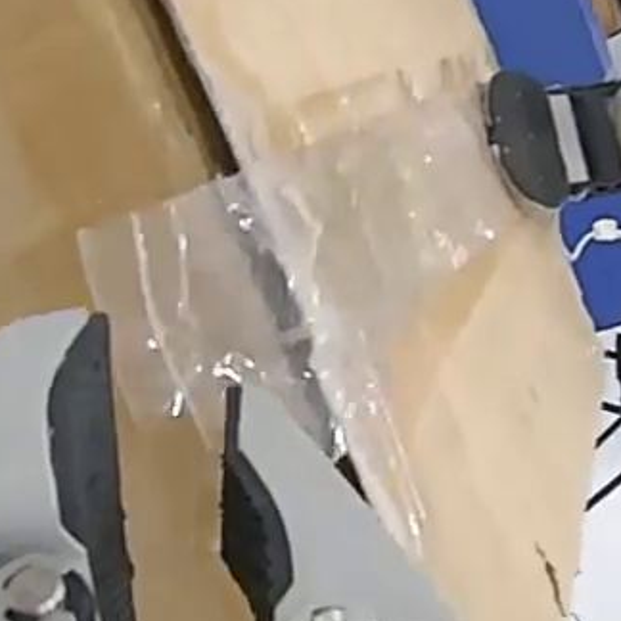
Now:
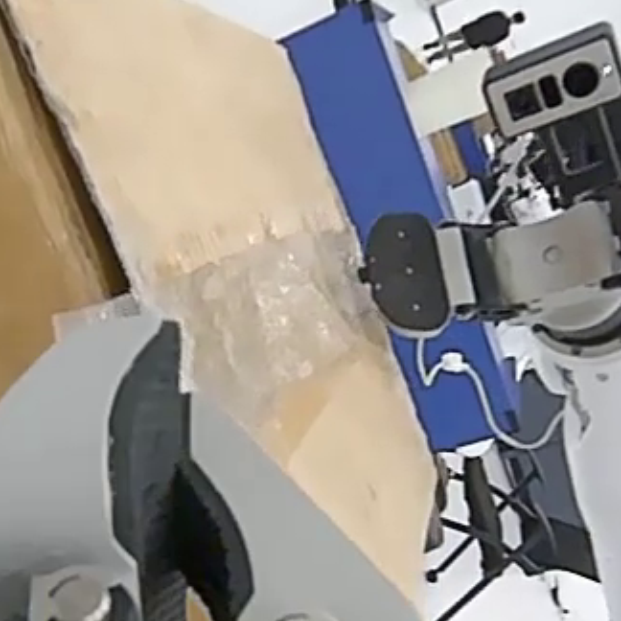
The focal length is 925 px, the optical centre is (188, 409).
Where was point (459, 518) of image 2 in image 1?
[611, 398]
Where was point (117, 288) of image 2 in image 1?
[225, 167]
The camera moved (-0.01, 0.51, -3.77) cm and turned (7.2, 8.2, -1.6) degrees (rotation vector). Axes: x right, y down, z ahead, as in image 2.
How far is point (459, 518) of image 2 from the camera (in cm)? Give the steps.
Match in image 1: (611, 398)
Lens distortion: small
Without the rotation = (611, 398) rotated by (-7.2, -8.2, 1.6) degrees = (461, 522)
Disparity in y = 522 - 518 = 4 px, too small to triangulate
Depth ≈ 350.0 cm
